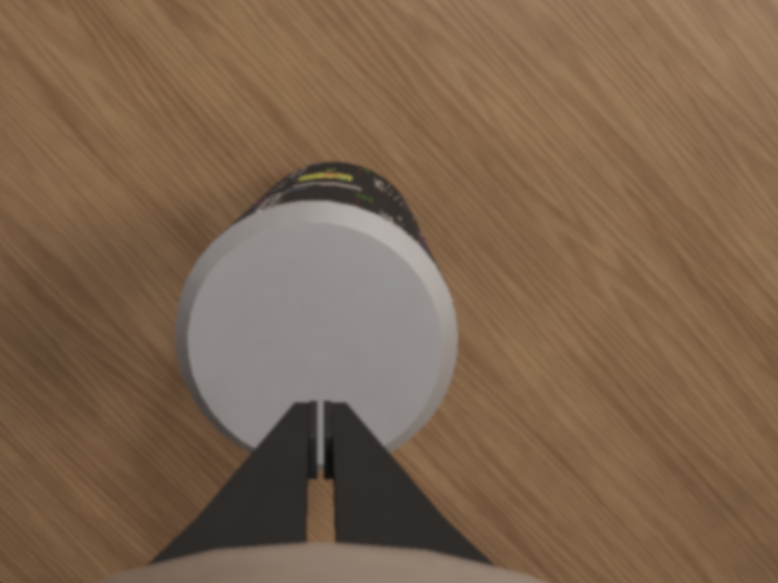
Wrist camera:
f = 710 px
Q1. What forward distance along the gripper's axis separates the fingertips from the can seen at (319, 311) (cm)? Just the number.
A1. 2.9

